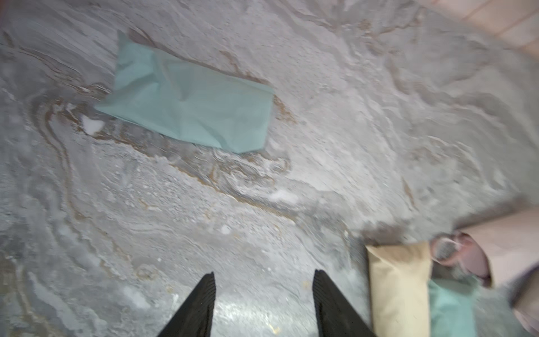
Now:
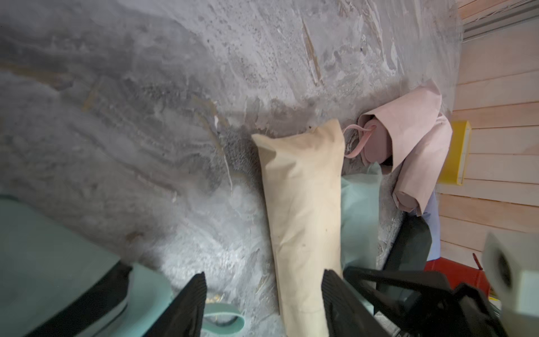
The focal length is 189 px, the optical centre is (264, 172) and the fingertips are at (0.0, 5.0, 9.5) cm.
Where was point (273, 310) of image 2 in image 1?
out of view
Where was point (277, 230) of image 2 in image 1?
[378, 305]
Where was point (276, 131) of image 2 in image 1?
[379, 240]
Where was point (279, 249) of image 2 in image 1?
[379, 318]
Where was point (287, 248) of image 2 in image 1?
[384, 320]
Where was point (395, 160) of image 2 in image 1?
[497, 277]
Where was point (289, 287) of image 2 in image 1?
out of view
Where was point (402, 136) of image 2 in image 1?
[504, 257]
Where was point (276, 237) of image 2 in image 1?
[377, 309]
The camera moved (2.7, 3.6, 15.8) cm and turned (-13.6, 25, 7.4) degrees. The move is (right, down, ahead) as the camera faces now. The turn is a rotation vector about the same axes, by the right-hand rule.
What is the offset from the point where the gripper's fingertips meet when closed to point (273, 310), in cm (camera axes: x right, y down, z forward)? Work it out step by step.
Same point in image 1: out of view, so can't triangulate
Estimated depth ~ 17.7 cm
Right of the camera ~ 0.9 cm
Down from the camera ~ 12.1 cm
From the fingertips = (right, down, depth) - fingertips = (0.9, 12.1, 17.7) - (0.0, 5.0, 9.5) = (0.9, 7.1, 8.2) cm
Is that point where the fingertips would close? no
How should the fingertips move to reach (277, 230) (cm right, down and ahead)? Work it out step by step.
Same point in image 1: (378, 305)
Lens distortion: small
Corrected for the turn = (378, 305) rotated by (13.6, -25, -7.4) degrees = (287, 226)
Shift in x = 287 - 277 = 10 px
Pixels from centre = 287 - 264 = 23 px
Depth = (focal length * move right - pixels from centre * move ahead) / shift = (189 * 2.7 - 23 * 15.8) / 10 = (510.3 - 363.4) / 10 = 146.9 / 10 = 14.7 cm
Right of the camera ~ 1.0 cm
Down from the camera ~ 4.3 cm
From the fingertips = (right, down, depth) - fingertips = (1.0, 4.3, 14.7) - (0.0, 5.0, 9.5) = (1.0, -0.7, 5.2) cm
Is that point where the fingertips would close? no
